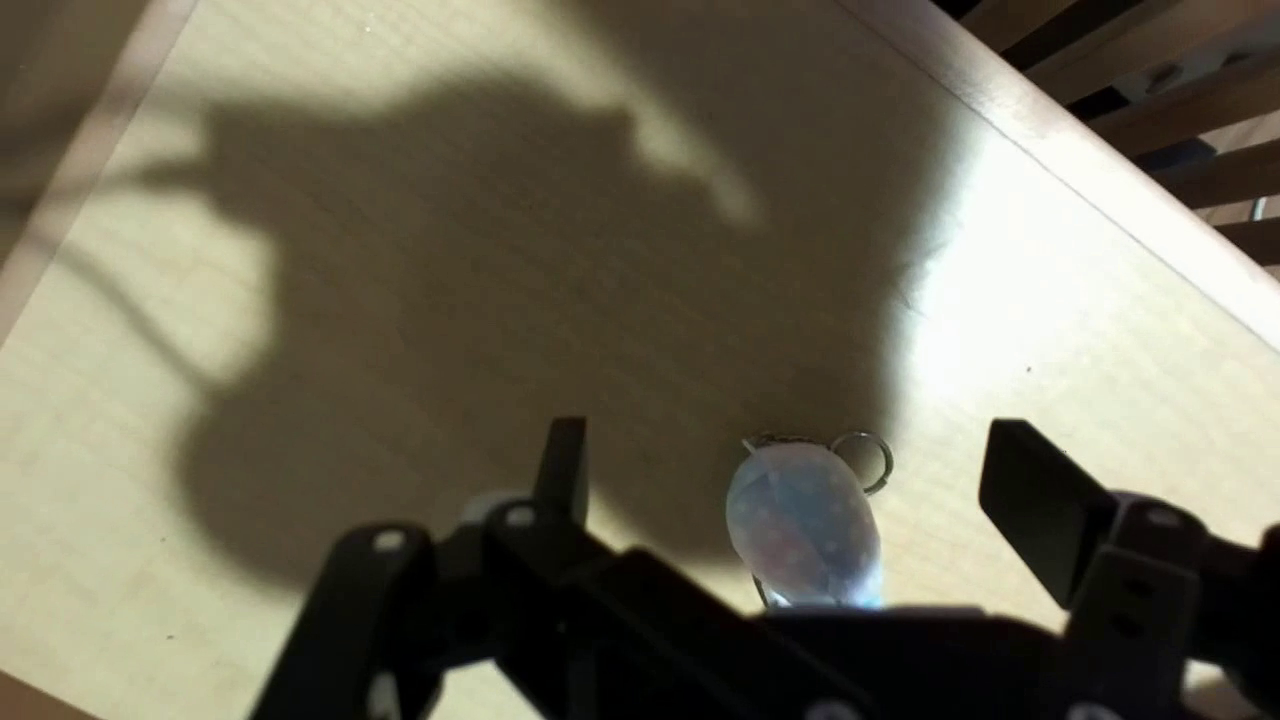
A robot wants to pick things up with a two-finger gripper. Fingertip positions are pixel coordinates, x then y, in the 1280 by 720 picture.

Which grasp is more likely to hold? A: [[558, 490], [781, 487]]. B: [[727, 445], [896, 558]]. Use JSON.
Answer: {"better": "B", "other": "finger_hits_object"}

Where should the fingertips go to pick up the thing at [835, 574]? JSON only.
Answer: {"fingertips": [[705, 541], [881, 472]]}

